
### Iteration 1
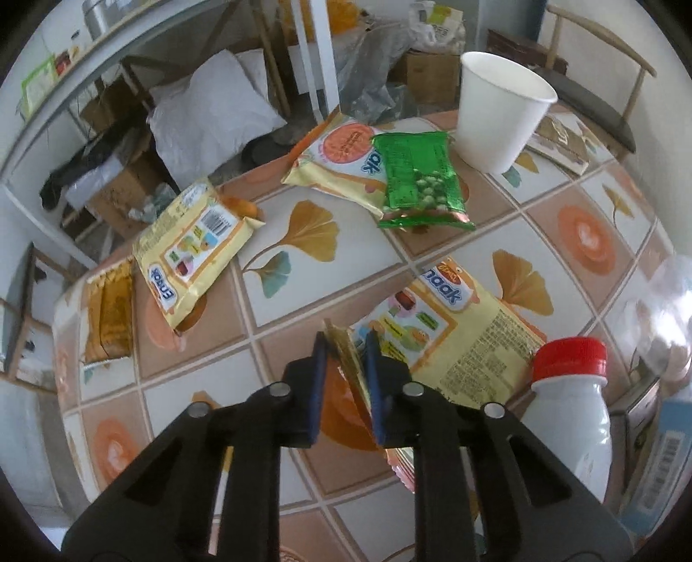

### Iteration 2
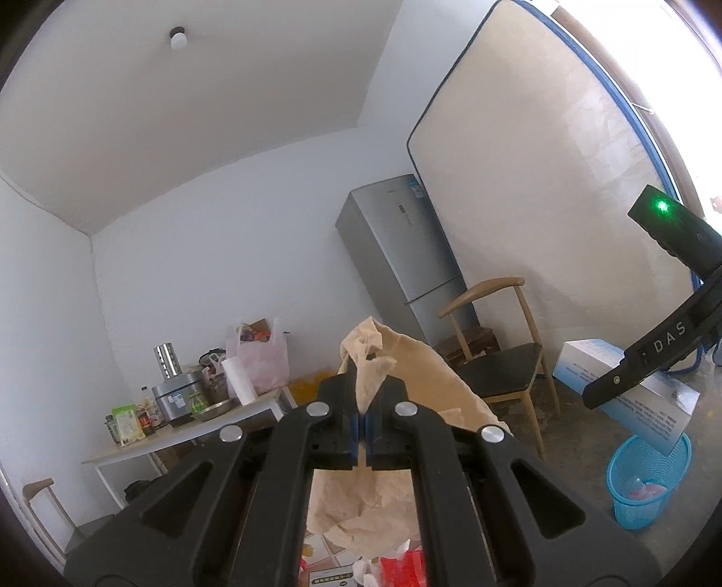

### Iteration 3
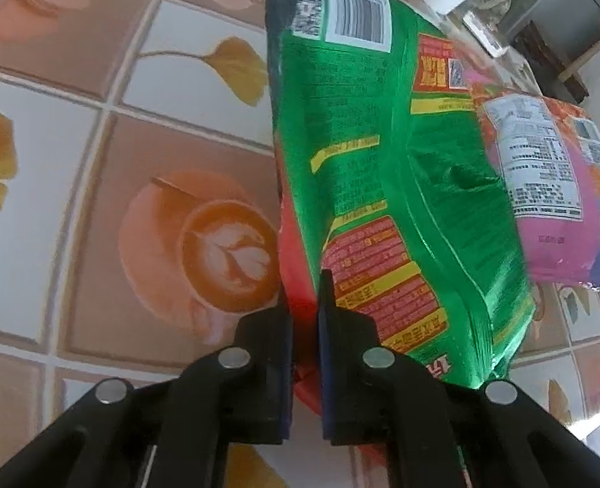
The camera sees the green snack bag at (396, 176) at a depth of 132 mm.
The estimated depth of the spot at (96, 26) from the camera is 143 mm.
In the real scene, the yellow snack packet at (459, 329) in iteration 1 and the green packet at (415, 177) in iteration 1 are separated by 84 mm, point to point.
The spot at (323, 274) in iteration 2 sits 2429 mm from the camera.
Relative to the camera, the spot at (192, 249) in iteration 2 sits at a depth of 2214 mm.
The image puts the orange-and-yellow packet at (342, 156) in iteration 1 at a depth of 168 mm.
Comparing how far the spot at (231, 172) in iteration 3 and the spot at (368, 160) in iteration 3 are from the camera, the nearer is the spot at (368, 160) in iteration 3.
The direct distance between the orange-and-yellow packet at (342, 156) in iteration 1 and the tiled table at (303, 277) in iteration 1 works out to 86 mm.
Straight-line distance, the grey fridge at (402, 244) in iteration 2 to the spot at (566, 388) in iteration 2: 1415 mm.
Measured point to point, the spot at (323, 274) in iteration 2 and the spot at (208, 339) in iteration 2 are 1180 mm apart.
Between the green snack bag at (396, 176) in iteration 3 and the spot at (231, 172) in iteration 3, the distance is 63 mm.
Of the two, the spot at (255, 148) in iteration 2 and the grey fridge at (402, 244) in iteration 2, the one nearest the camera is the grey fridge at (402, 244) in iteration 2.
